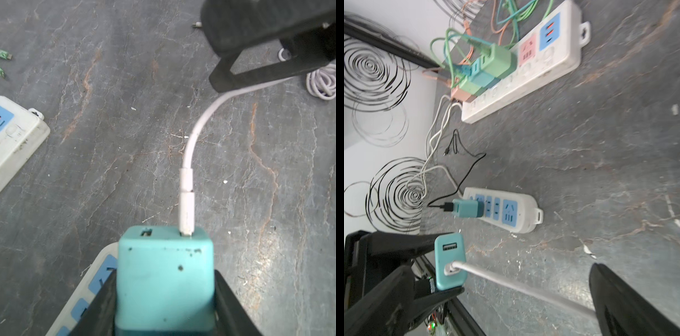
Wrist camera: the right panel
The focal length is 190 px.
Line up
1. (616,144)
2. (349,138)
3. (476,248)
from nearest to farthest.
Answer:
(616,144) < (476,248) < (349,138)

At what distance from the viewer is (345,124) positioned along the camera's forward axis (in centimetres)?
65.0

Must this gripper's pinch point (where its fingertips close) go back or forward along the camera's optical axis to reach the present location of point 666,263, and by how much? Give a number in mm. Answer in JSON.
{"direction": "forward", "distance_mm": 68}

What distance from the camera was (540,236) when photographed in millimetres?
266

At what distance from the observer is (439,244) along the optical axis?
164 mm

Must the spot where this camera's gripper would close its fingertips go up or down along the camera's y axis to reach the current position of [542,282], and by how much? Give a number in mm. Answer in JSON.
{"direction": "down", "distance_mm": 93}

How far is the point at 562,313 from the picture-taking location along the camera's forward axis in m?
0.23

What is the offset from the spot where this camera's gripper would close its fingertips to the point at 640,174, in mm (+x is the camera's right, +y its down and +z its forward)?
(127, -44, 90)

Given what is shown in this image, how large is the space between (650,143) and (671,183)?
1.46 inches

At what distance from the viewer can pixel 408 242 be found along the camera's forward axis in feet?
0.58

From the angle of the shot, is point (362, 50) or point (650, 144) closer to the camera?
point (650, 144)

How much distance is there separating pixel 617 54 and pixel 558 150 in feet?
0.39

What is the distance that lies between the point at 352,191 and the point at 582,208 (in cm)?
80.0

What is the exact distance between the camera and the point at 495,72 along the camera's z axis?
0.31 m

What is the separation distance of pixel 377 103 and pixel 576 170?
814mm

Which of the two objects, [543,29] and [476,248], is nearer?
[543,29]

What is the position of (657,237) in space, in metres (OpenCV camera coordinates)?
(0.124, 0.056, 0.169)

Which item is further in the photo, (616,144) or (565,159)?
(565,159)

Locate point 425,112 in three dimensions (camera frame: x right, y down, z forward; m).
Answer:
(-0.390, -0.234, 0.823)

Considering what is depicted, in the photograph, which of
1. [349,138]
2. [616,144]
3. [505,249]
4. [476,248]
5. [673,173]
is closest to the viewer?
[673,173]

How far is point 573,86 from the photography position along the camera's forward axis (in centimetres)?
25.3

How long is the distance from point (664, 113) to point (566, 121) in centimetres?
10.3

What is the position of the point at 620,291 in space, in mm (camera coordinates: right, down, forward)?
(41, 45, 75)

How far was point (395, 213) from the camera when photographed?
0.74m

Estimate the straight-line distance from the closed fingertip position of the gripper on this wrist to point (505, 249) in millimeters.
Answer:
238

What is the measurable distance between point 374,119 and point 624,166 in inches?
33.31

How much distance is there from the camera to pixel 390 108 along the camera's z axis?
73.9 centimetres
